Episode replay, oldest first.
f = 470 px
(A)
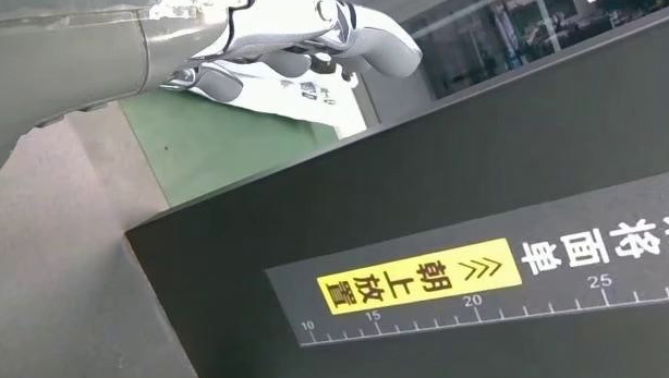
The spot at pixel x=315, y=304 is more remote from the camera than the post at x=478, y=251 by 0.037 m.
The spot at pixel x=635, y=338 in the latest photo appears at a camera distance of 0.168 m.
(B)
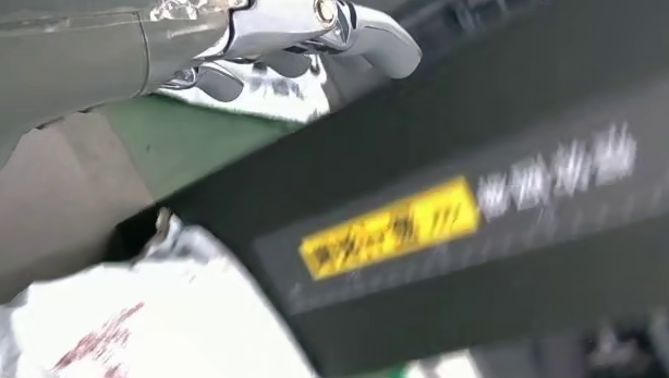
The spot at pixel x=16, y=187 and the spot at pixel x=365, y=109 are 0.176 m apart.
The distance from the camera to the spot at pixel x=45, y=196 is 0.231 m.
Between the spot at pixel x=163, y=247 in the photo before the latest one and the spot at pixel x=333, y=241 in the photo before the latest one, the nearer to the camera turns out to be the spot at pixel x=333, y=241 in the photo before the latest one.
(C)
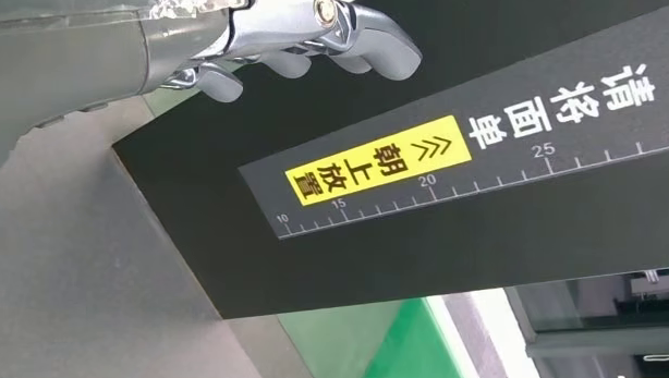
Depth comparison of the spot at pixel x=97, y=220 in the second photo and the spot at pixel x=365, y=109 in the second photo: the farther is the spot at pixel x=97, y=220 in the second photo.
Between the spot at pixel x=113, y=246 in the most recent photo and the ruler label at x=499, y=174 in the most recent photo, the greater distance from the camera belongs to the spot at pixel x=113, y=246 in the most recent photo.
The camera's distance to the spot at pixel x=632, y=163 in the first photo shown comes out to 0.154 m.
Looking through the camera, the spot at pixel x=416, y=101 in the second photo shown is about 0.192 m away.
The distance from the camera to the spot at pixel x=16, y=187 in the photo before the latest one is 0.220 m.
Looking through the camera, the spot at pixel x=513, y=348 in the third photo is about 1.727 m away.
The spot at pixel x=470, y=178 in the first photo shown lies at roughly 0.174 m from the camera.
